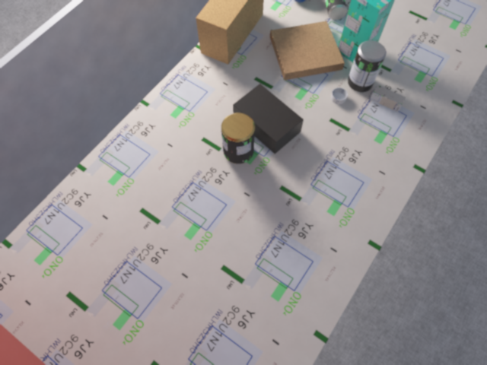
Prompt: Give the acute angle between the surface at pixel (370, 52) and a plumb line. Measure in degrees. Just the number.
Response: 90

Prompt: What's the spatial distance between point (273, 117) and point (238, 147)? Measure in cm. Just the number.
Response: 12.9

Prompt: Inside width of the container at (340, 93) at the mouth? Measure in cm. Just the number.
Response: 3.7

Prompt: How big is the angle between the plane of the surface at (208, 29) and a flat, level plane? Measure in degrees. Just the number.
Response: 90

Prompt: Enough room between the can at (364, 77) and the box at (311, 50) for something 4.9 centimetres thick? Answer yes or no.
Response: no

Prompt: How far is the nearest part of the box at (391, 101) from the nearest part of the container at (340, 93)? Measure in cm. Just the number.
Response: 6.0

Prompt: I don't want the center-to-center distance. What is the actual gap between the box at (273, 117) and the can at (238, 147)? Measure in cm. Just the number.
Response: 2.0

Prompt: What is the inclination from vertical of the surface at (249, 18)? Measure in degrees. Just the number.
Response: 0

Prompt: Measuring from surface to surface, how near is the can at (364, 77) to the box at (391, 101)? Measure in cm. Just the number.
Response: 1.1

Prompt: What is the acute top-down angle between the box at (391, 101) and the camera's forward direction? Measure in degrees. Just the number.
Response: 59

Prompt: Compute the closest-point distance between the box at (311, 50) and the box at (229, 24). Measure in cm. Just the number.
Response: 5.5

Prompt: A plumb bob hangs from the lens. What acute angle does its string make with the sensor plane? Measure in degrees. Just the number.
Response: 64

